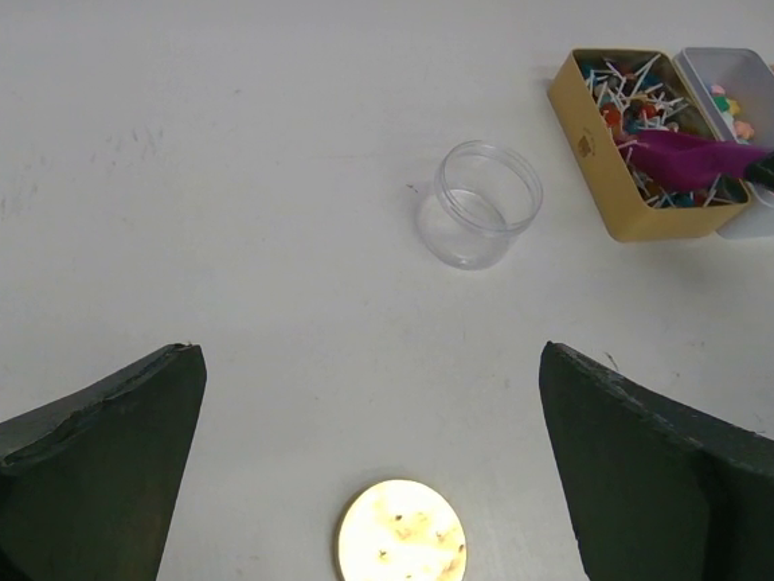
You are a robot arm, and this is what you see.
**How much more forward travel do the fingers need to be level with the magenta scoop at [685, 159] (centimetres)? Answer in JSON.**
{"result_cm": 30.8}

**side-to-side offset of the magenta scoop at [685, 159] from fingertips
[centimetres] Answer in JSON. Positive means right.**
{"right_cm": 25.8}

